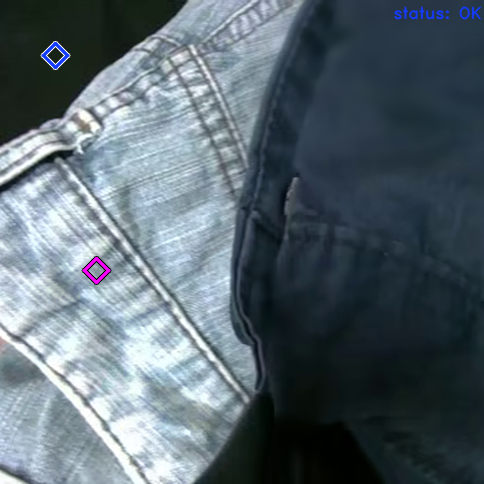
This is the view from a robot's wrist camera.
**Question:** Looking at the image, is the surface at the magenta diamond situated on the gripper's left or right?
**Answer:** left

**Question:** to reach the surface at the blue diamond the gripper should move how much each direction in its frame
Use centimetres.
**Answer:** 10.3 to the left, 6.3 up and 13.1 forward

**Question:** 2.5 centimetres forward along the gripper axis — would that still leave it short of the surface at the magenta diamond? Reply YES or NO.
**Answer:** YES

